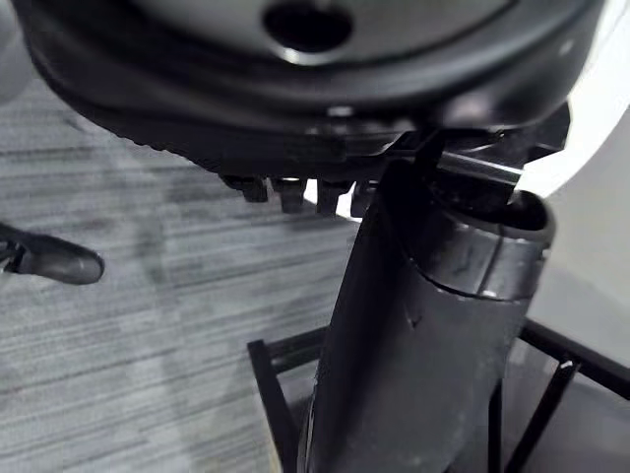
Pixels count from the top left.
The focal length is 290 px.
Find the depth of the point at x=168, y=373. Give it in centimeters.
67.5 centimeters
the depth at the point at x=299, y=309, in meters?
0.753 meters
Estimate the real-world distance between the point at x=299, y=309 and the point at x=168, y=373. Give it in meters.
0.328 meters
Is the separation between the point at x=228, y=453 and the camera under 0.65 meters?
No
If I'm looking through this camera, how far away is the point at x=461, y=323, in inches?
2.0 inches
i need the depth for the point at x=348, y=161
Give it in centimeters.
8.1 centimeters
